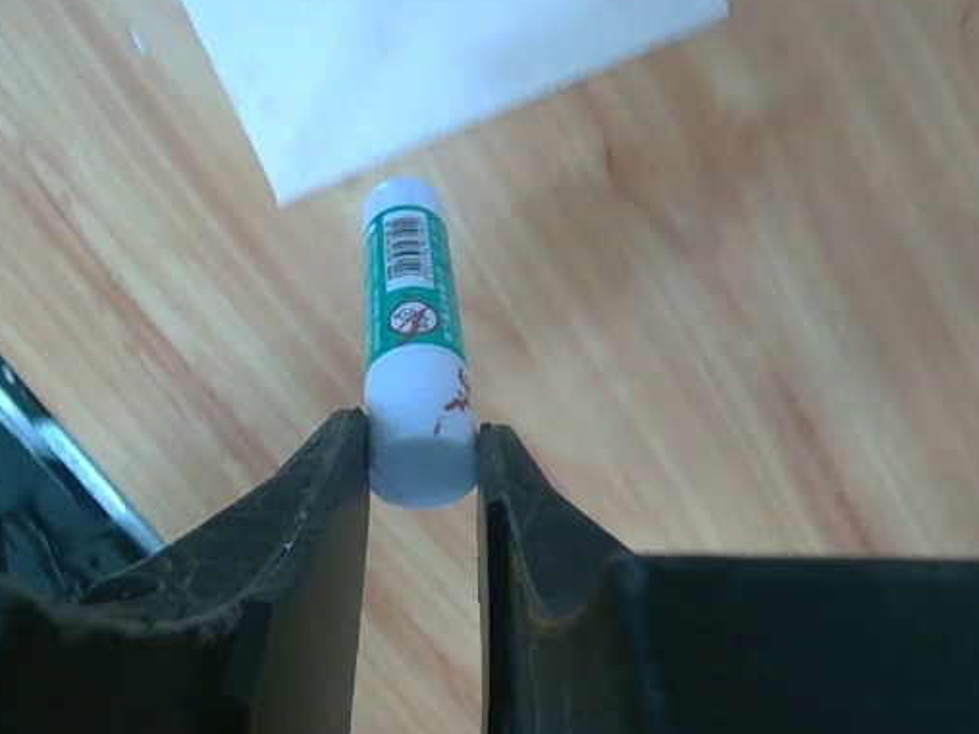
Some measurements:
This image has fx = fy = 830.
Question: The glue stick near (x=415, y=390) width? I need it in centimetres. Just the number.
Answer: 1.7

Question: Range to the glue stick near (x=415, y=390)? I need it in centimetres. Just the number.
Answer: 14.1

